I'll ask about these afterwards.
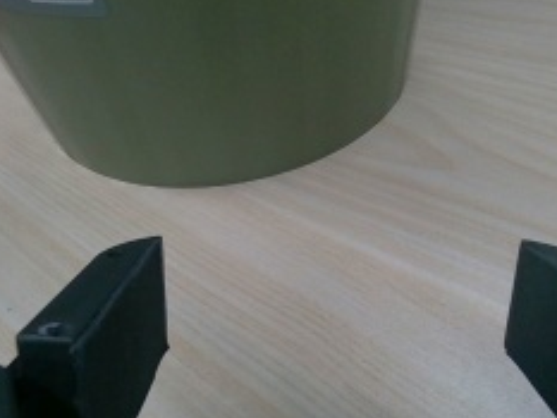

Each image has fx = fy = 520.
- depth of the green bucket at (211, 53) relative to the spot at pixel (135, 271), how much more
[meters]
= 0.067
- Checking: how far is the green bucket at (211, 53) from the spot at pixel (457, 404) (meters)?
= 0.115
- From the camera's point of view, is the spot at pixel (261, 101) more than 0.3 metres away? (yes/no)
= No.
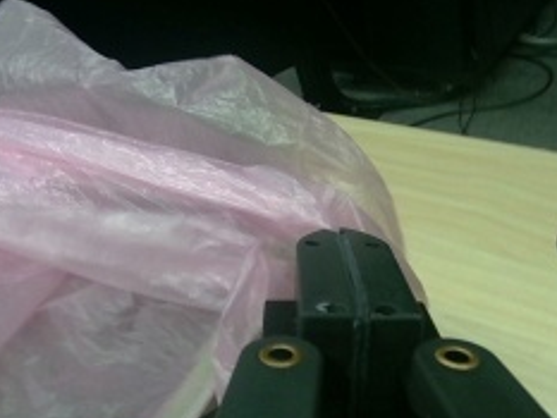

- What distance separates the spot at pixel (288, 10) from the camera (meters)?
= 1.619
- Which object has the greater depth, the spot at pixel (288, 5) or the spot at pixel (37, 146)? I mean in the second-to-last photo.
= spot at pixel (37, 146)
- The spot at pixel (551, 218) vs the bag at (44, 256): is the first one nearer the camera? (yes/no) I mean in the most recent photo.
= No.
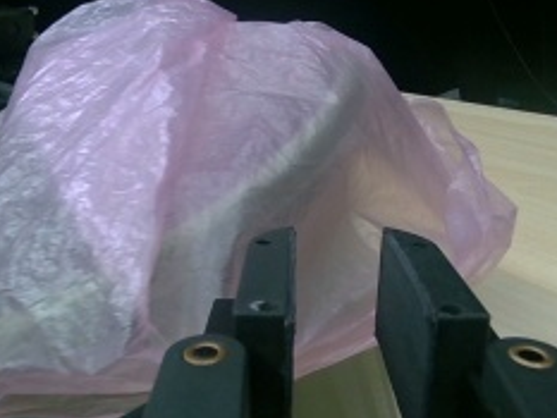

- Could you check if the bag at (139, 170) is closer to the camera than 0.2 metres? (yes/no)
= Yes.
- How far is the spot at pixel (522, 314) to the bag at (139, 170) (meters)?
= 0.265
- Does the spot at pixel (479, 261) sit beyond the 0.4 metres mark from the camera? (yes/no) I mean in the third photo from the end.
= No.
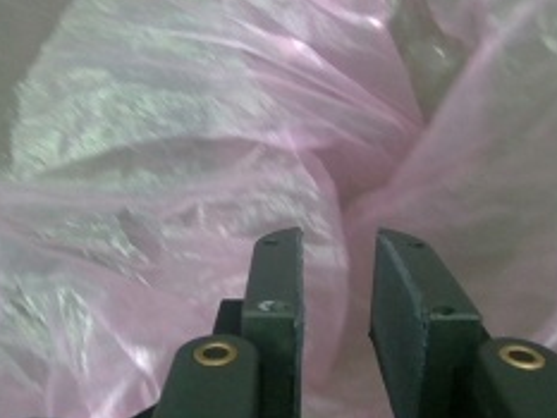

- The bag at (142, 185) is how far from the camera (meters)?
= 0.195
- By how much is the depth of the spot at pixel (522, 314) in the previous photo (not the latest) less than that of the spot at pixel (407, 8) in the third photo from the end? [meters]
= 1.170
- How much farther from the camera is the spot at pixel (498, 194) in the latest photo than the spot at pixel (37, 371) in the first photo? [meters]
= 0.124
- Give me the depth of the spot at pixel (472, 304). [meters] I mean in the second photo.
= 0.323
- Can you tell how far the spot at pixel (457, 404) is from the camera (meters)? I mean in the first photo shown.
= 0.124
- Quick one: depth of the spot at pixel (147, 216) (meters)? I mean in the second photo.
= 0.161
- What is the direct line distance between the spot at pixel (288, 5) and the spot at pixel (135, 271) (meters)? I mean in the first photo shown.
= 0.095
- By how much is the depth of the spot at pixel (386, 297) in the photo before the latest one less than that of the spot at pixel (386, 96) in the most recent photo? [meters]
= 0.099
